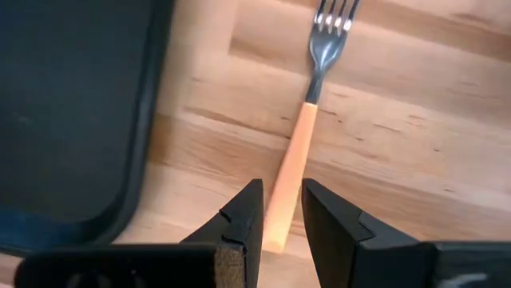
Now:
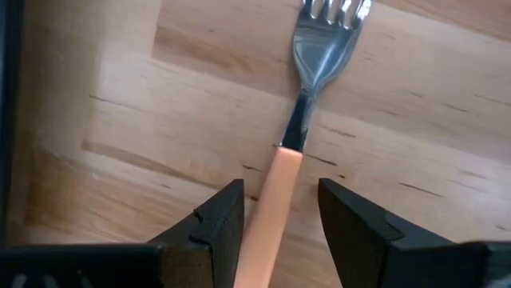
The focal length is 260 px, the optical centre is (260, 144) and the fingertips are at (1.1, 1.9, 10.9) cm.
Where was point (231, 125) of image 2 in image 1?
[273, 92]
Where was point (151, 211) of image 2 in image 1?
[224, 149]
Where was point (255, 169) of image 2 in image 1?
[288, 119]
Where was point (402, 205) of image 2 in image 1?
[375, 138]
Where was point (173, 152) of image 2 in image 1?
[239, 110]
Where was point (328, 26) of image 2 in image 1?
[328, 34]
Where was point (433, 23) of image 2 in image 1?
[388, 31]
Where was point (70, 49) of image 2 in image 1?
[178, 50]
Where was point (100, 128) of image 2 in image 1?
[194, 97]
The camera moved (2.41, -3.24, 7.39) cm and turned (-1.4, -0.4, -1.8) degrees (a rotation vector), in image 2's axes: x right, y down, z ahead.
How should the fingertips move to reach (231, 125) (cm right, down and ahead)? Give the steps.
Same point in image 1: (273, 92)
Lens distortion: small
Corrected for the turn = (273, 92) rotated by (1.4, 0.4, 1.8) degrees = (277, 86)
Disparity in x = 277 - 231 = 46 px
Pixels from centre = 277 - 260 = 17 px
Depth = (focal length * move right - pixels from centre * move ahead) / disparity = (260 * 2.41 - 17 * 7.39) / 46 = (626.6 - 125.63) / 46 = 500.97 / 46 = 10.9 cm
Right of the camera = (x - centre x) * depth / focal length = (231 - 260) * 10.9 / 260 = -1.2 cm
Down from the camera = (y - centre y) * depth / focal length = (125 - 144) * 10.9 / 260 = -0.8 cm
Offset = (right, down, depth) - fingertips = (-1.2, -0.8, 10.9) - (1.1, 1.9, 10.9) = (-2.3, -2.7, 0.0) cm
Between the fingers? no
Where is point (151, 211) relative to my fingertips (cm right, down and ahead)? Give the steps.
Same point in image 1: (224, 149)
Lens distortion: small
Corrected for the turn = (224, 149) rotated by (1.4, 0.4, 1.8) degrees = (226, 142)
Disparity in x = 226 - 151 = 75 px
Pixels from centre = 226 - 260 = -34 px
Depth = (focal length * move right - pixels from centre * move ahead) / disparity = (260 * 2.41 - (-34) * 7.39) / 75 = (626.6 - (-251.26)) / 75 = 877.86 / 75 = 11.7 cm
Right of the camera = (x - centre x) * depth / focal length = (151 - 260) * 11.7 / 260 = -4.9 cm
Down from the camera = (y - centre y) * depth / focal length = (211 - 144) * 11.7 / 260 = 3.0 cm
Offset = (right, down, depth) - fingertips = (-4.9, 3.0, 11.7) - (1.1, 1.9, 10.9) = (-6.0, 1.1, 0.8) cm
Between the fingers? no
